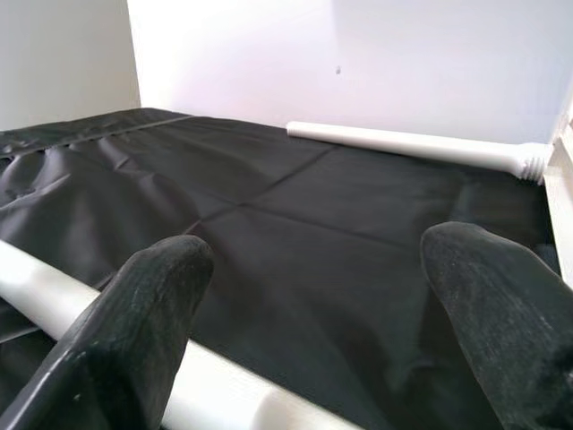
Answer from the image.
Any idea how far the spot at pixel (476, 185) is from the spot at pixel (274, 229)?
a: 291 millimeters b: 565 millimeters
a
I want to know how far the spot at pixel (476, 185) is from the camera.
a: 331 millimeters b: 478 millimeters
b
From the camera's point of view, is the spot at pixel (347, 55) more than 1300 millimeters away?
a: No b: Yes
a
